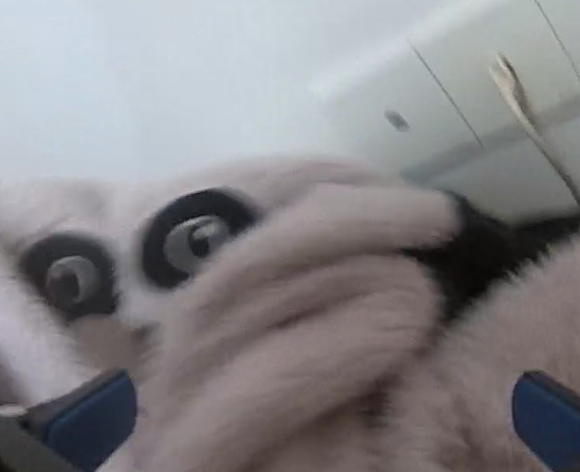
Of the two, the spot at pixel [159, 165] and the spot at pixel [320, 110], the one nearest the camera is the spot at pixel [320, 110].
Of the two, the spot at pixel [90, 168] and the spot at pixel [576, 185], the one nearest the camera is the spot at pixel [576, 185].
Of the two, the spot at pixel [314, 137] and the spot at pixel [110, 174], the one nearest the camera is the spot at pixel [314, 137].
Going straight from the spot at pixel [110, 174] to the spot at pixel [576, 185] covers 37.8 cm.
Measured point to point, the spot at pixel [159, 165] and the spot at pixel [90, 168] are 7.7 cm apart.
